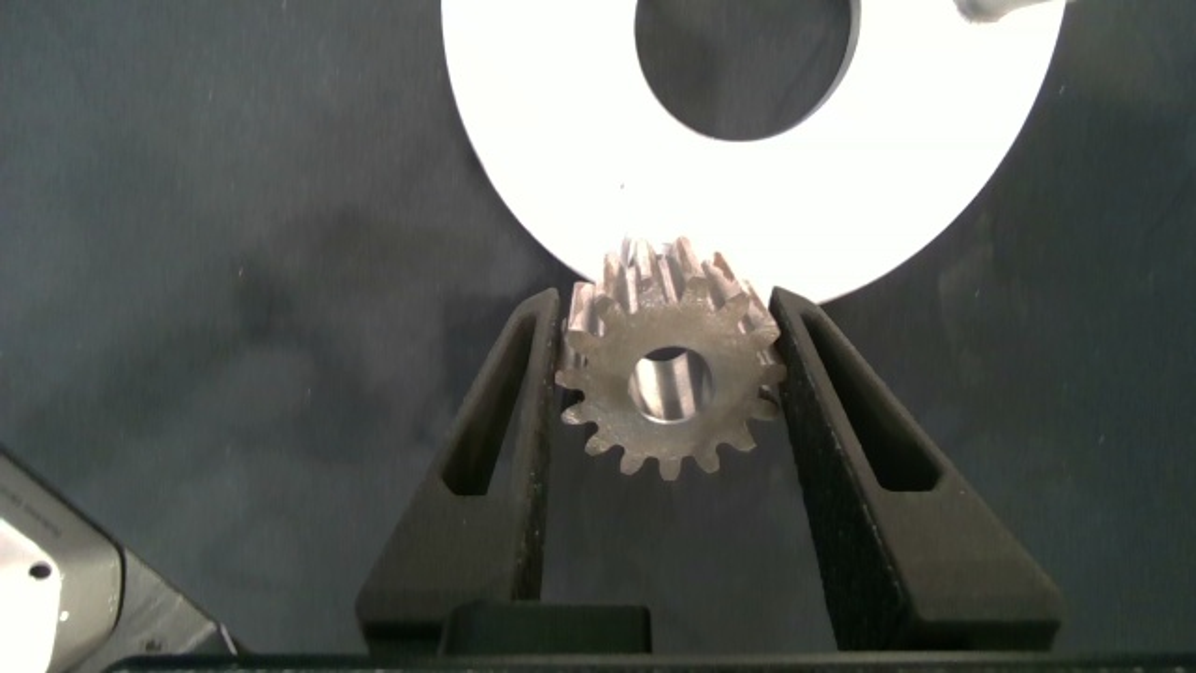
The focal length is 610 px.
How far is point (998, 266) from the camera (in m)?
0.158
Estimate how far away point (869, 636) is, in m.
0.072
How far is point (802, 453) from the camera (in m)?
0.099
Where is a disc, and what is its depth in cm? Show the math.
Location: (561, 131)
Edge pixels: (475, 150), (1008, 150)
Size in pixels = 1008 − 475 = 533 px
Real size ≈ 12.5 cm
Distance = focal length × real size / size in pixels = 610 × 12.5 / 533 = 14.3 cm
